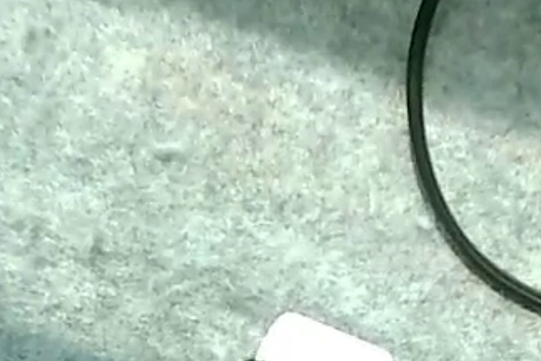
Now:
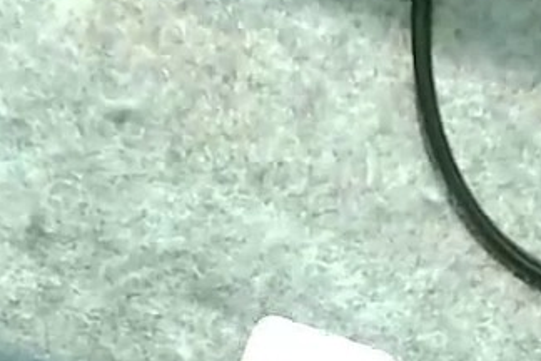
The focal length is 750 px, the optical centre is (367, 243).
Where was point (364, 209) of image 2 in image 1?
[367, 233]
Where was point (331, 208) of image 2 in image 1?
[340, 232]
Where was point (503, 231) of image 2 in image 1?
[482, 252]
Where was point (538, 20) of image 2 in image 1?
[512, 78]
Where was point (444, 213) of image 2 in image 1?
[433, 237]
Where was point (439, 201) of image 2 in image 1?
[429, 227]
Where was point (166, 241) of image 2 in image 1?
[204, 259]
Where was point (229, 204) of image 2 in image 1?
[256, 229]
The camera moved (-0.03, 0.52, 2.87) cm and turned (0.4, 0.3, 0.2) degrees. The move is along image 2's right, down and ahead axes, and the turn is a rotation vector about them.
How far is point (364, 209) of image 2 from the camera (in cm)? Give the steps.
Match in image 1: (367, 233)
Lens distortion: small
Without the rotation = (367, 233) rotated by (-0.4, -0.3, -0.2) degrees = (363, 238)
Disparity in y = 238 - 209 = 29 px
Pixels from centre = 238 - 243 = -5 px
Depth = (focal length * move down - pixels from centre * move ahead) / disparity = (750 * 0.52 - (-5) * 2.87) / 29 = (390 - (-14.35)) / 29 = 404.35 / 29 = 13.9 cm
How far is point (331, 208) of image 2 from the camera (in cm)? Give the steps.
Match in image 1: (340, 232)
Lens distortion: small
Without the rotation = (340, 232) rotated by (-0.4, -0.3, -0.2) degrees = (336, 237)
Disparity in y = 237 - 208 = 29 px
Pixels from centre = 237 - 243 = -6 px
Depth = (focal length * move down - pixels from centre * move ahead) / disparity = (750 * 0.52 - (-6) * 2.87) / 29 = (390 - (-17.22)) / 29 = 407.22 / 29 = 14.0 cm
